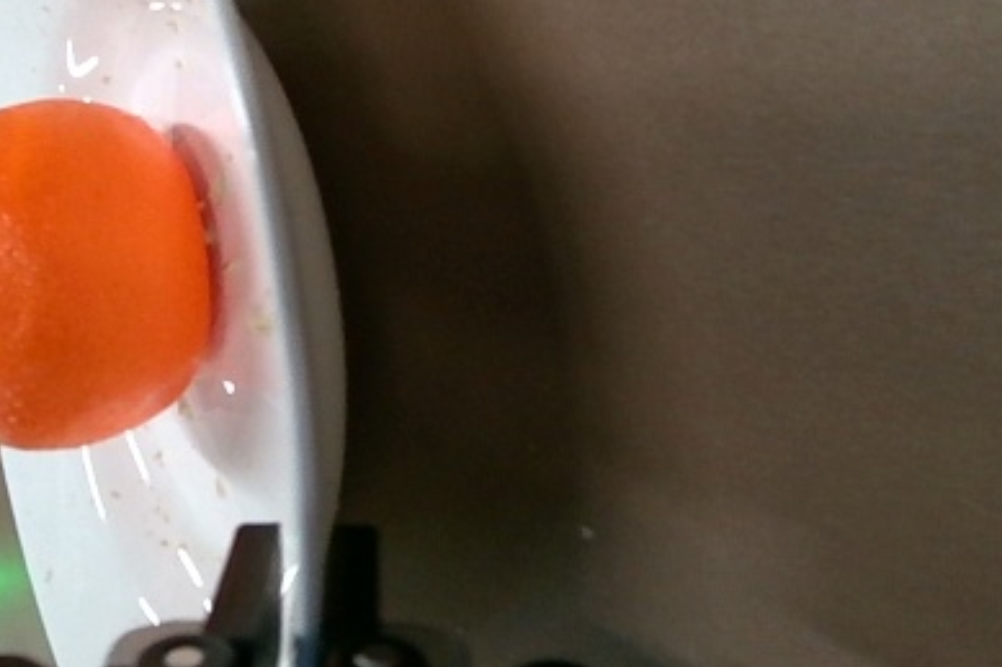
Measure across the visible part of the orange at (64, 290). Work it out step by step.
Real size ≈ 6.8 cm
Opposite edges: (56, 98), (72, 445)
Size in pixels = √((72 − 56)² + (445 − 98)²) = 347 px
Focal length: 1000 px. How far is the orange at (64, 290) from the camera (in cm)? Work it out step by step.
Depth = focal length × real size ÷ size in pixels = 1000 × 6.8 ÷ 347 = 19.6 cm
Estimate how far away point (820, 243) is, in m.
0.11
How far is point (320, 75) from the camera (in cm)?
18.7
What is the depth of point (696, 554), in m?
0.13
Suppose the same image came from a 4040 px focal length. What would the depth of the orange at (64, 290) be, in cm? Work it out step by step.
Depth = focal length × real size ÷ size in pixels = 4040 × 6.8 ÷ 347 = 79.2 cm
